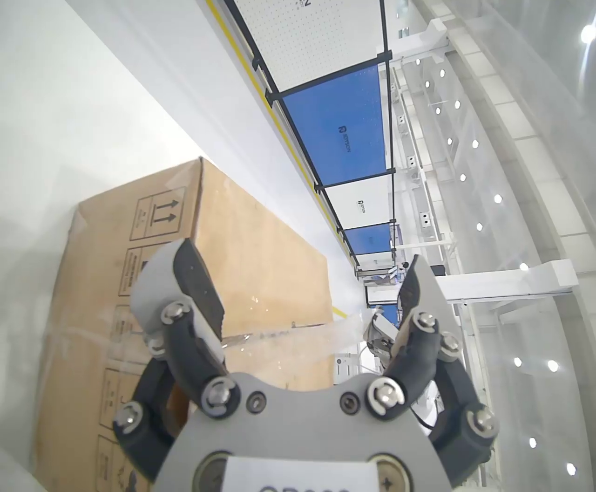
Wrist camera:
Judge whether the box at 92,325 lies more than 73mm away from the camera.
yes
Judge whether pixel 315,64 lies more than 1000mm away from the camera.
yes
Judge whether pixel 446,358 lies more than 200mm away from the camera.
no
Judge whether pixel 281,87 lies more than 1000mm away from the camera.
yes
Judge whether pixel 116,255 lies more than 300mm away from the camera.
no
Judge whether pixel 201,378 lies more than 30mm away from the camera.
yes
